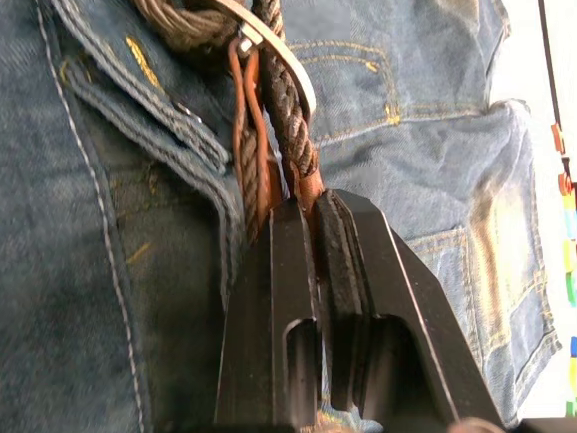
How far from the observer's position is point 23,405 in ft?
0.303

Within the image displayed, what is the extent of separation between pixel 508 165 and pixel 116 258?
0.337 m

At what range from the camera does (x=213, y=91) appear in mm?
119

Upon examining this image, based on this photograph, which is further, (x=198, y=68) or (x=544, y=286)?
(x=544, y=286)

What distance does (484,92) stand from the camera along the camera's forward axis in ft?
0.981

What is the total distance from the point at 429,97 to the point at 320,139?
0.119 m

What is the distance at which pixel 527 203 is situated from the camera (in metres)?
0.410

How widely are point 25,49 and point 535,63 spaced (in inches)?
24.33

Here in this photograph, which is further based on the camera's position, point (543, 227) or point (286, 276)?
point (543, 227)

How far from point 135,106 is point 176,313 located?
0.196ft

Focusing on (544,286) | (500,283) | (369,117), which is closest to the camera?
(369,117)

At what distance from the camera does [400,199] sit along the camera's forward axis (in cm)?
21.2

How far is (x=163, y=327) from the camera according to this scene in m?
0.112

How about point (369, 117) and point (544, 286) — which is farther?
point (544, 286)

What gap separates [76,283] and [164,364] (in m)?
0.034

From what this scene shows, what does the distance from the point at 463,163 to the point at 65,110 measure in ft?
0.817

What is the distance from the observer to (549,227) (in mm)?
501

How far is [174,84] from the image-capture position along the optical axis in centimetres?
11.0

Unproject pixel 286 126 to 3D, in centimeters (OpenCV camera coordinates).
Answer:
(0.0, -2.2, 9.3)

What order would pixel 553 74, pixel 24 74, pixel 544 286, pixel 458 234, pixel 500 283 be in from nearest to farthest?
pixel 24 74 → pixel 458 234 → pixel 500 283 → pixel 544 286 → pixel 553 74

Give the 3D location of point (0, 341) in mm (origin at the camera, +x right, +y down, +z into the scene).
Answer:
(-68, 29, 91)

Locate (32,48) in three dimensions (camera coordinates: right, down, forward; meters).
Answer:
(-0.065, -0.042, 0.096)

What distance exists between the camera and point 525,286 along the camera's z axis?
1.255 feet
